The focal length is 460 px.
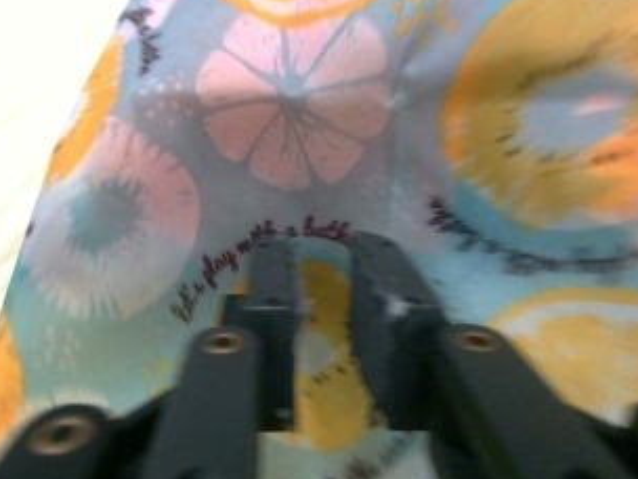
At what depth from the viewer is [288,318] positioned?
0.076m

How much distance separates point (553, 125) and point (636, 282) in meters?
0.045

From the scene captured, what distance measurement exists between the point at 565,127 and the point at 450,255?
47 mm

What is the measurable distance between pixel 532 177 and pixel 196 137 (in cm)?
8.6

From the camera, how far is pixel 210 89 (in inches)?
4.84

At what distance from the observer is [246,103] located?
0.123 meters

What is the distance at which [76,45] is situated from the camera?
0.181 meters

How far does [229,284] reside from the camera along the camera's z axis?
0.113 metres

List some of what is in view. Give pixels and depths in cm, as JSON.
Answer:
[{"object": "cloth", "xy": [490, 120], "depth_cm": 12.6}]

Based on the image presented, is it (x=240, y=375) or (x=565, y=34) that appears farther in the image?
(x=565, y=34)

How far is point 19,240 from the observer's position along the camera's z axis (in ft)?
0.490

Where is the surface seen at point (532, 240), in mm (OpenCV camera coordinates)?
(49, 0, 109)

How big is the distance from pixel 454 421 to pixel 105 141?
109 millimetres

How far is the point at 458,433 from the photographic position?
0.064 m

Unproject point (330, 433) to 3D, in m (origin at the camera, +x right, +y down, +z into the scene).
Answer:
(0.002, 0.041, 0.097)

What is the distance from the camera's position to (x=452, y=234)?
116 mm

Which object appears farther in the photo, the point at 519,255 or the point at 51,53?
the point at 51,53

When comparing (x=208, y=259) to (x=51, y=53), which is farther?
(x=51, y=53)
